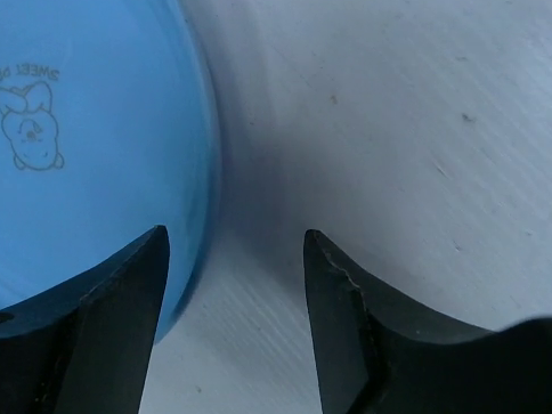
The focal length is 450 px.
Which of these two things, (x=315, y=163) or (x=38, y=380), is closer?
(x=38, y=380)

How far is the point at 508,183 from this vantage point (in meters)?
0.122

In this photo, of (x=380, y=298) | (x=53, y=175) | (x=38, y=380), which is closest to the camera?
(x=38, y=380)

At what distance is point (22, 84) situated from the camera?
0.563ft

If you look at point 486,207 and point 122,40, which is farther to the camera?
point 122,40

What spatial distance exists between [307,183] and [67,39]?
10.1 cm

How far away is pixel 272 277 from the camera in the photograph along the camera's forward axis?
16.1 cm

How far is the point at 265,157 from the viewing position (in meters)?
0.147

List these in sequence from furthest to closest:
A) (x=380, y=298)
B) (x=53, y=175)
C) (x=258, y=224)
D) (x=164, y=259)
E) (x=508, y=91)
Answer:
1. (x=53, y=175)
2. (x=258, y=224)
3. (x=164, y=259)
4. (x=508, y=91)
5. (x=380, y=298)

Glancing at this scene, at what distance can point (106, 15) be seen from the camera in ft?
0.477

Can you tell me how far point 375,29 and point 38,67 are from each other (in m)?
0.127

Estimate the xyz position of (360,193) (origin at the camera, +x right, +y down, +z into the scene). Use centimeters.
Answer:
(2.6, -0.4, 13.9)

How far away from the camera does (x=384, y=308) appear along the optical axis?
8.5 cm

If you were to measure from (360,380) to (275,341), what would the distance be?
105 mm

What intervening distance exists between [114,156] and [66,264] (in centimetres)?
6.1

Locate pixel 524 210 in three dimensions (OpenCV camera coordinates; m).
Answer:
(0.067, 0.001, 0.123)

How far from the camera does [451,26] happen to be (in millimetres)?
115

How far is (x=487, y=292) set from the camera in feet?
0.437

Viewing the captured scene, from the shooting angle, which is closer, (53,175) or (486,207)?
(486,207)

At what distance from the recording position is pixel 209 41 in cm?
14.1

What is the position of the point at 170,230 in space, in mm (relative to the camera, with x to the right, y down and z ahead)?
(-39, 9, 162)

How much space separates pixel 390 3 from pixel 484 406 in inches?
4.22

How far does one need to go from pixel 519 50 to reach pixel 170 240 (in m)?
0.124
